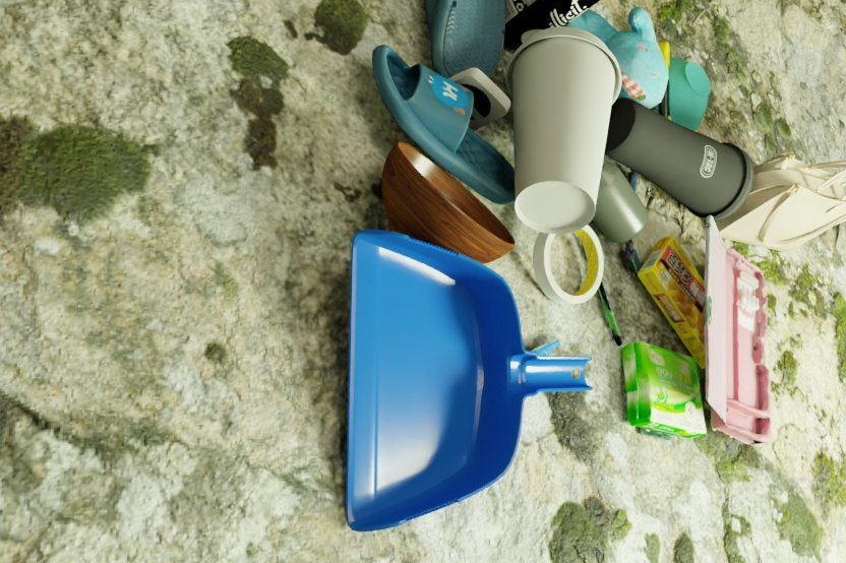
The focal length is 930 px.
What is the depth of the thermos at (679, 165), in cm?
116.9
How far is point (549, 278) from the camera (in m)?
1.011
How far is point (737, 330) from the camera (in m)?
1.085
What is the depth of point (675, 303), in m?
1.127
